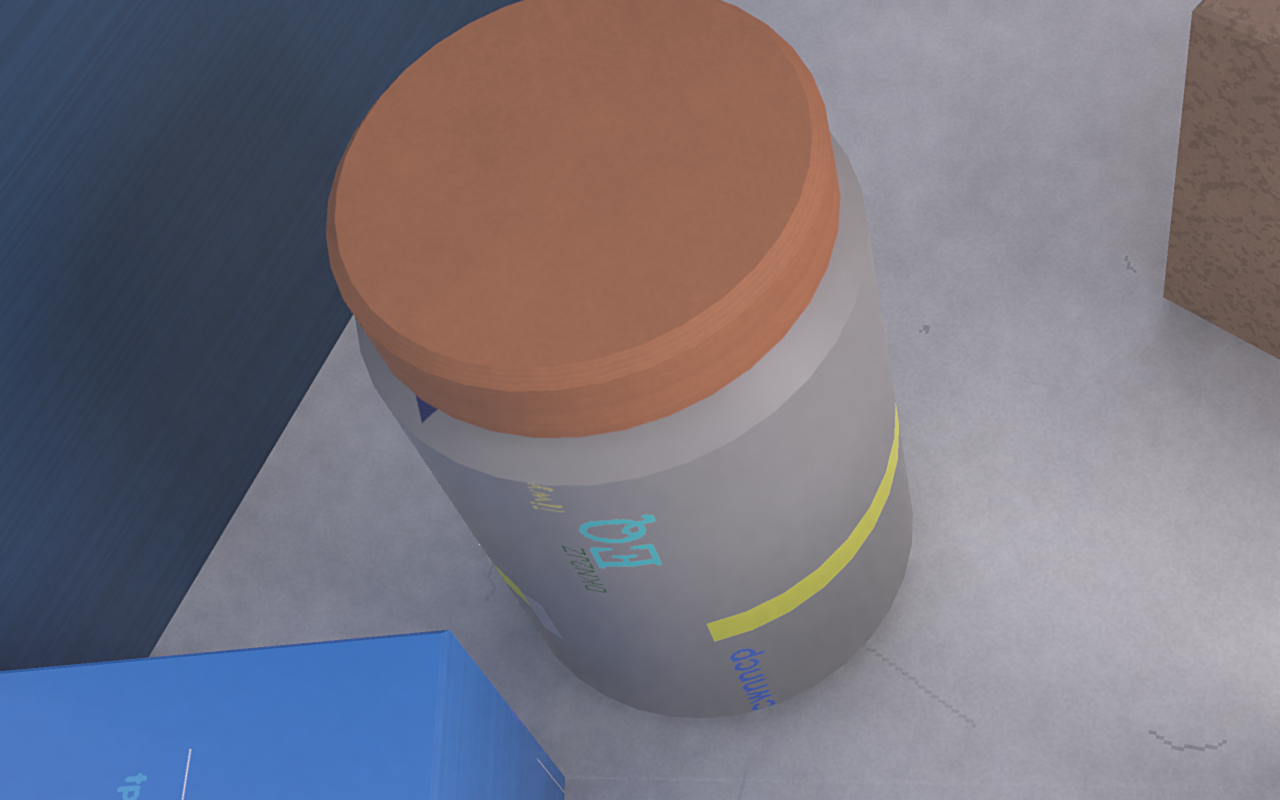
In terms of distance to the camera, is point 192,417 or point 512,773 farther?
point 192,417

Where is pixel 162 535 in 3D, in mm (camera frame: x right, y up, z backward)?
(-90, -26, -299)

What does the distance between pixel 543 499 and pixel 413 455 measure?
11.7cm

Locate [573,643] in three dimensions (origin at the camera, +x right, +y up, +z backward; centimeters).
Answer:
(-1.1, -3.9, -25.3)

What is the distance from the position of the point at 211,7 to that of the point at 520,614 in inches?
4.78

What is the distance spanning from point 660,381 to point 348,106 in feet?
0.513

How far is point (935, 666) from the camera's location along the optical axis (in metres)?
0.269

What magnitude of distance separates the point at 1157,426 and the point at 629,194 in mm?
132

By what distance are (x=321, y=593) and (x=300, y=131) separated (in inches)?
3.53

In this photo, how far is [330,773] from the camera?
21.1 cm

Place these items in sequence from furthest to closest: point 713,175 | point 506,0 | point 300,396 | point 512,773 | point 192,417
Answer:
1. point 506,0
2. point 300,396
3. point 192,417
4. point 512,773
5. point 713,175

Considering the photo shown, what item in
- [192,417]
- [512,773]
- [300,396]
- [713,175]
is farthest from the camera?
[300,396]

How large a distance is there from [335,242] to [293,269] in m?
0.117

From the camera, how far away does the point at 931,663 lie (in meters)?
0.270

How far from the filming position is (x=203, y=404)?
30.1cm

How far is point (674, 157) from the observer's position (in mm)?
198

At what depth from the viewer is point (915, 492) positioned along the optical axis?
287 millimetres

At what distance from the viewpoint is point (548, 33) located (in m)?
0.214

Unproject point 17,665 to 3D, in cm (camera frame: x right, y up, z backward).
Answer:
(-10.7, -4.6, -27.2)

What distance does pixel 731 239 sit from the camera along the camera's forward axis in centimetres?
18.9

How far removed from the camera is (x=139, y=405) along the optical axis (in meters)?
0.284

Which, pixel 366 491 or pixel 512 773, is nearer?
pixel 512 773
